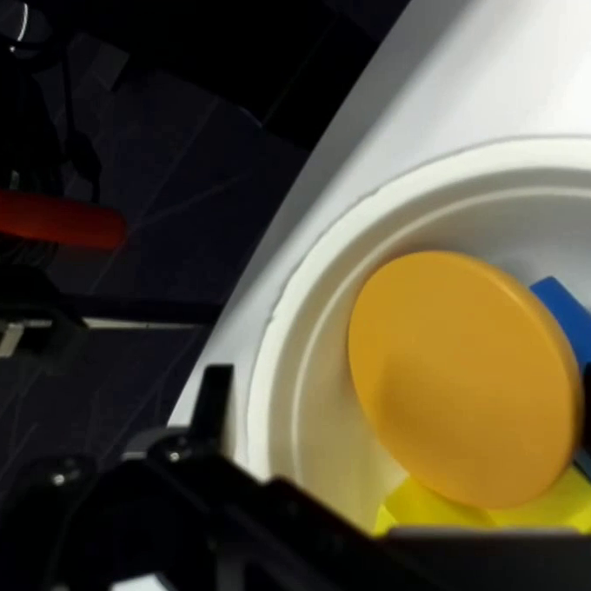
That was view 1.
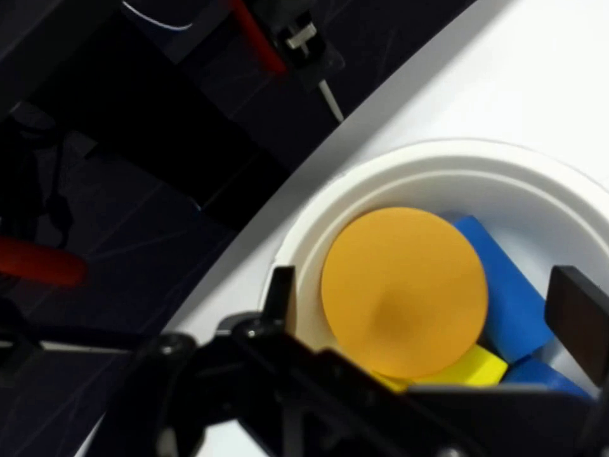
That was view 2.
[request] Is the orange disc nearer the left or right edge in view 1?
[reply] right
